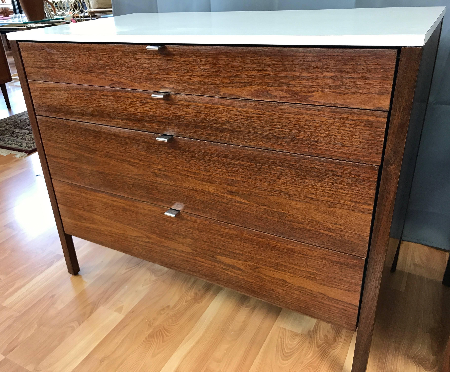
How far does the top drawer at (225,72) lie from the point of view of this shot?
A: 1.24 m
B: 0.68 m
C: 4.08 m
D: 2.25 m
Answer: A
What's the distance to the white laminate top from the camera position?
A: 1.27 m
B: 0.60 m
Answer: A
What is the distance between the camera and the wooden dresser leg at (45,166)?
A: 1.65 m
B: 1.16 m
Answer: A
